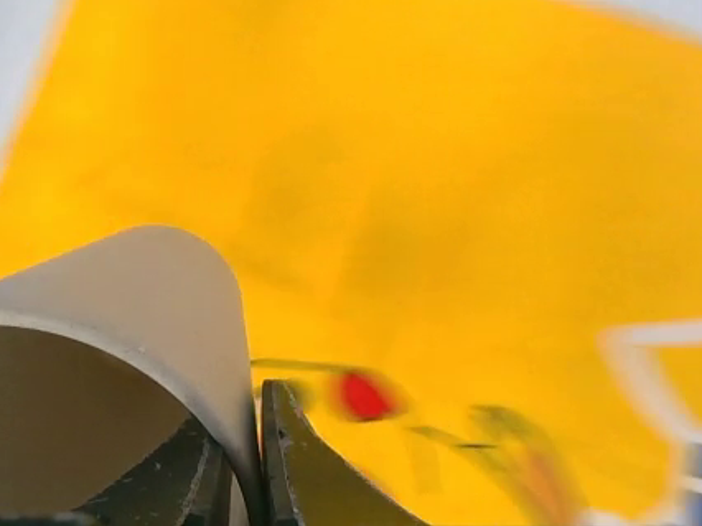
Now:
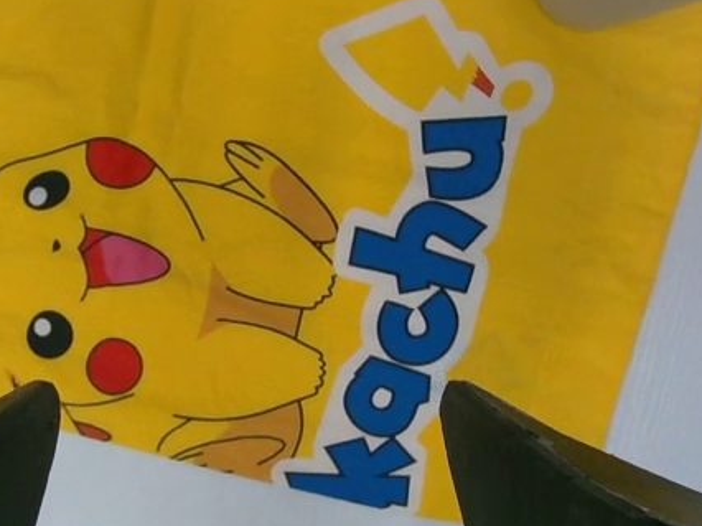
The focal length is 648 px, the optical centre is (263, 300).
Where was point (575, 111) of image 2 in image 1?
out of view
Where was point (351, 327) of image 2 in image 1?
out of view
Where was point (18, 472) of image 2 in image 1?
on the gripper
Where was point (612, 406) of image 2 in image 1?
out of view
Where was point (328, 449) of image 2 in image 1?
out of view
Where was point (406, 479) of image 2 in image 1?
out of view
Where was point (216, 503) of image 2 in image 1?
out of view
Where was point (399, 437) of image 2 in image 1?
out of view
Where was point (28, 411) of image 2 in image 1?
on the gripper
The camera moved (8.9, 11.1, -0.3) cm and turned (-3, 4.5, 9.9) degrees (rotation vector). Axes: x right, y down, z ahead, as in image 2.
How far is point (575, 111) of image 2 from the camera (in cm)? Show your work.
Same point in image 1: out of view, so can't triangulate
Depth by eye ≈ 33.2 cm
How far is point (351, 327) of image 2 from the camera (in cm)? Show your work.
Same point in image 1: out of view, so can't triangulate
Depth by eye ≈ 36.6 cm
